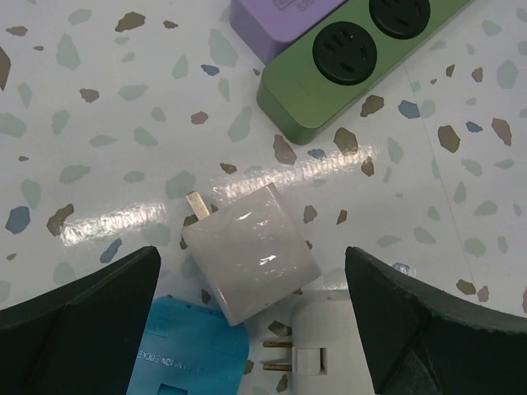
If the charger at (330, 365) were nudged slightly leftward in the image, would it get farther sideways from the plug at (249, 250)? no
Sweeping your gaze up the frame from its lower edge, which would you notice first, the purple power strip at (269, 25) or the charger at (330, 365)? the charger
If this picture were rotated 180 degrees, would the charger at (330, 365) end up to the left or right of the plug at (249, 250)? left
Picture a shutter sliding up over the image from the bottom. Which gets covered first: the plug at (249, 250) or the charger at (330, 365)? the charger
